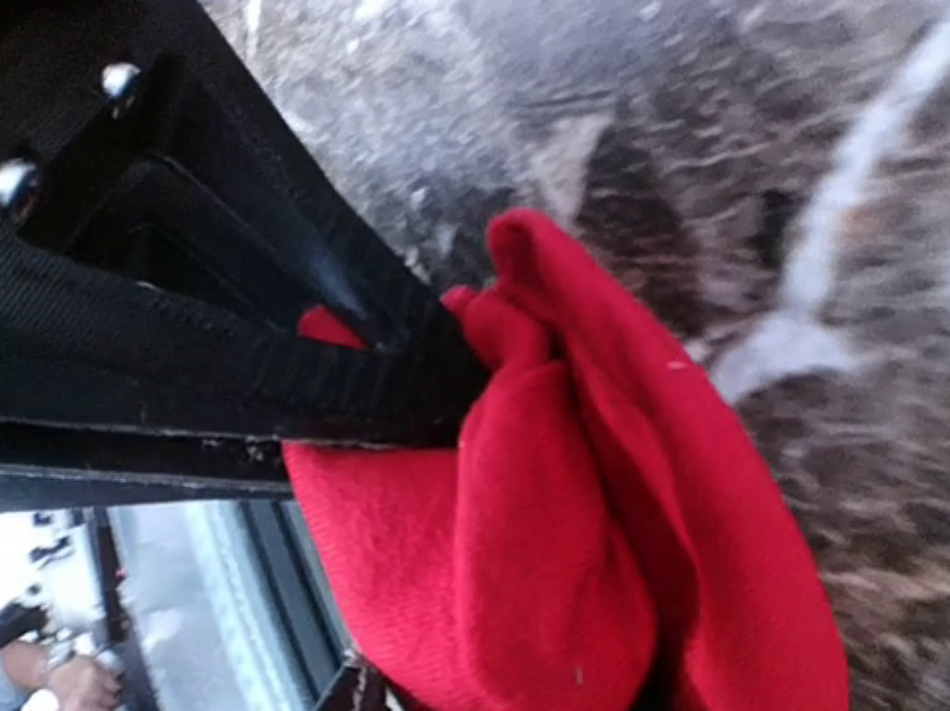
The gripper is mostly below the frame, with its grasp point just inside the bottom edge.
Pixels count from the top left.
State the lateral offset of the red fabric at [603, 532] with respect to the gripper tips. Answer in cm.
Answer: 1.1 to the right
